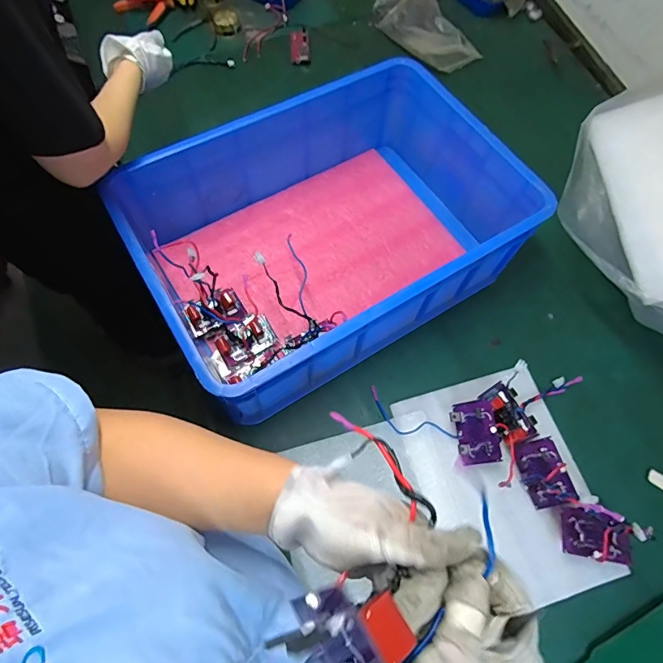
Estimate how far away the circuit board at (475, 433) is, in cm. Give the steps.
Edges: (469, 401), (484, 464)
Actual span ≈ 10.2 cm
Span in the image = sqrt((484 - 469)^2 + (464 - 401)^2) = 65 px
Focal length ≈ 430 px
Distance = focal length * actual span / span in the image = 430 * 10.2 / 65 = 67.5 cm
